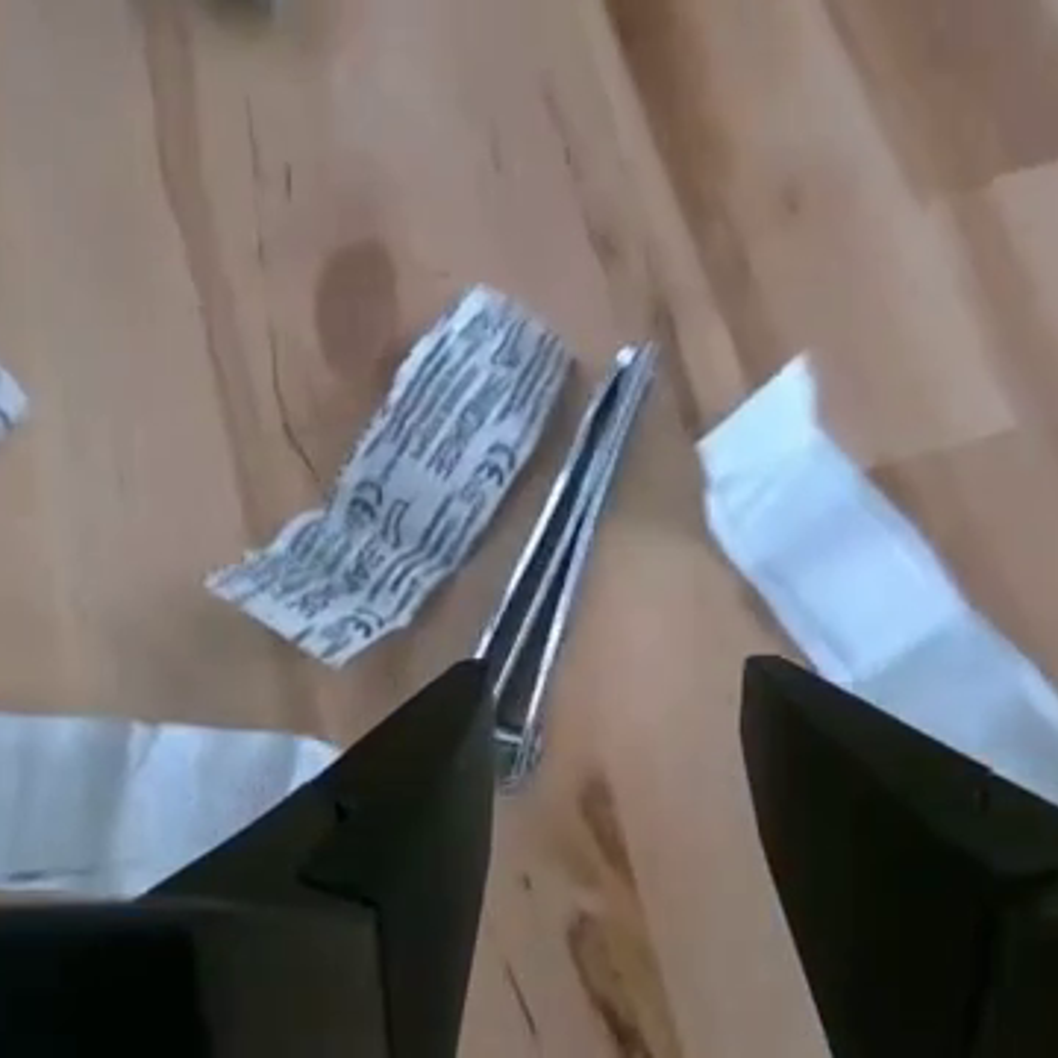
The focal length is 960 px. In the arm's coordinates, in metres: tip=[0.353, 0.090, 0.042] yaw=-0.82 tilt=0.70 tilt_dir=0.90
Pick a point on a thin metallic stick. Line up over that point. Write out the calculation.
Thin metallic stick: pixel (568, 559)
Where the gripper would land: (644, 742)
Error right in the image ~ -0.012 m
Error up in the image ~ 0.030 m
Image right, in the arm's axes = (cos(yaw), sin(yaw)) = (cos(-0.82), sin(-0.82)) = (0.682, -0.731)
Image up, in the arm's axes = (-sin(yaw), cos(yaw)) = (0.731, 0.682)
Move = error right * image right + error up * image up = -0.012 * (0.682, -0.731) + 0.030 * (0.731, 0.682) = (0.014, 0.029) m
New position = tip + move = (0.353, 0.090) + (0.014, 0.029) = (0.367, 0.119) m
Distance to move = sqrt(0.014**2 + 0.029**2) = 0.032 m
Already lined up (within 0.02 m)? 0.032 >= 0.02, so no
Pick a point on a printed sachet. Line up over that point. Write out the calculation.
Printed sachet: pixel (415, 468)
Where the gripper would land: (644, 742)
Error right in the image ~ -0.038 m
Error up in the image ~ 0.046 m
Image right, in the arm's axes = (cos(yaw), sin(yaw)) = (cos(-0.82), sin(-0.82)) = (0.682, -0.731)
Image up, in the arm's axes = (-sin(yaw), cos(yaw)) = (0.731, 0.682)
Move = error right * image right + error up * image up = -0.038 * (0.682, -0.731) + 0.046 * (0.731, 0.682) = (0.008, 0.059) m
New position = tip + move = (0.353, 0.090) + (0.008, 0.059) = (0.361, 0.149) m
Distance to move = sqrt(0.008**2 + 0.059**2) = 0.060 m
Already lined up (within 0.02 m)? 0.060 >= 0.02, so no
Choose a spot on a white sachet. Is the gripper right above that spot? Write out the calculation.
White sachet: pixel (859, 589)
Where the gripper would land: (644, 742)
Error right in the image ~ 0.037 m
Error up in the image ~ 0.025 m
Image right, in the arm's axes = (cos(yaw), sin(yaw)) = (cos(-0.82), sin(-0.82)) = (0.682, -0.731)
Image up, in the arm's axes = (-sin(yaw), cos(yaw)) = (0.731, 0.682)
Move = error right * image right + error up * image up = 0.037 * (0.682, -0.731) + 0.025 * (0.731, 0.682) = (0.044, -0.010) m
New position = tip + move = (0.353, 0.090) + (0.044, -0.010) = (0.397, 0.080) m
Distance to move = sqrt(0.044**2 + (-0.010)**2) = 0.045 m
Lined up (within 0.02 m)? 0.045 >= 0.02, so no
